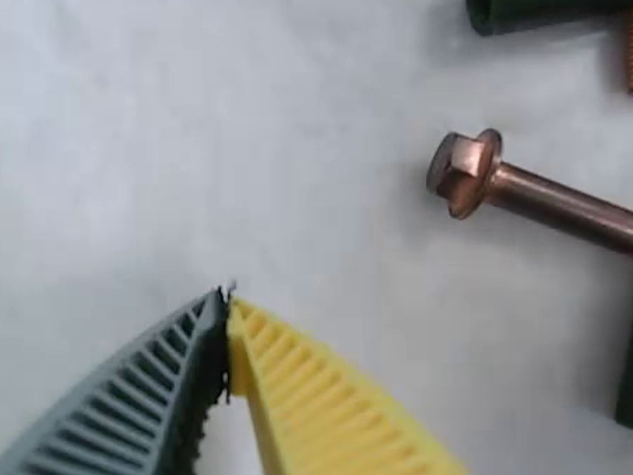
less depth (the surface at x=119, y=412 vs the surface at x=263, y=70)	surface at x=119, y=412
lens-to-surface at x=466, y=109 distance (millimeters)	166
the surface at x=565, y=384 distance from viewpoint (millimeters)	161
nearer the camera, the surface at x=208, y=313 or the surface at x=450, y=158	surface at x=208, y=313
